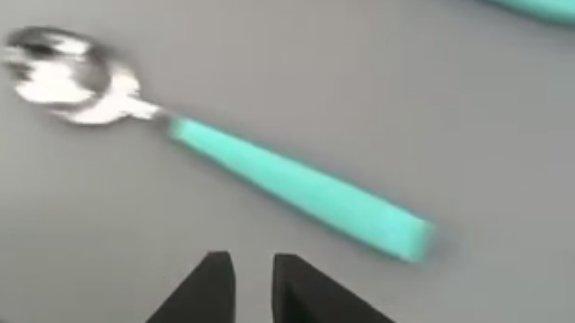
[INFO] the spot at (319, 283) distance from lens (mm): 91
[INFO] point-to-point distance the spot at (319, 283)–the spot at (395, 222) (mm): 155
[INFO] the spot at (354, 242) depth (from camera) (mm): 253
